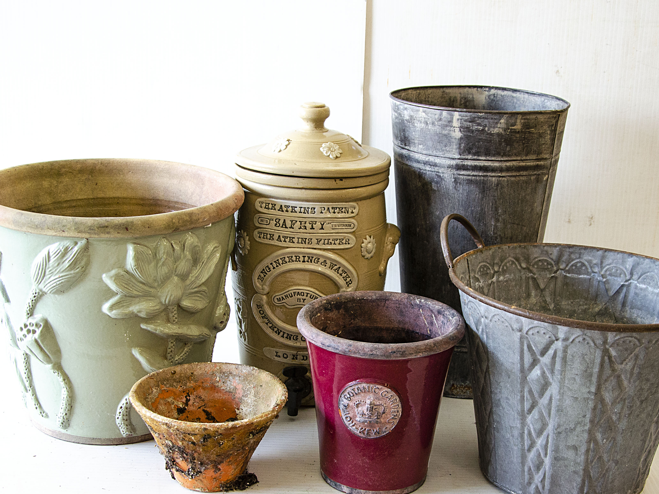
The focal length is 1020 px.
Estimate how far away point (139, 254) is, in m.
1.22
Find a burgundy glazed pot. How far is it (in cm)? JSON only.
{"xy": [377, 385], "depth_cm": 118.2}
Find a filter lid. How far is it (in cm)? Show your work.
Pixel: (314, 151)
Edges: (240, 151), (390, 157)
Apparent size = √((390 - 240)² + (157 - 151)²) = 150 px
Actual size ≈ 20.0 cm
Distance from the camera = focal length × actual size / apparent size = 1020 × 20.0 / 150 = 136.0 cm
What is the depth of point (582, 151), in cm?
161.6
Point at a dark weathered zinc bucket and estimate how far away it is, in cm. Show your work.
Pixel: (471, 180)
Edges: (445, 393), (493, 86)
Apparent size = √((493 - 445)² + (393 - 86)²) = 311 px
Actual size ≈ 42.3 cm
Distance from the camera = focal length × actual size / apparent size = 1020 × 42.3 / 311 = 138.7 cm
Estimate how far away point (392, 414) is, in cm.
119.3
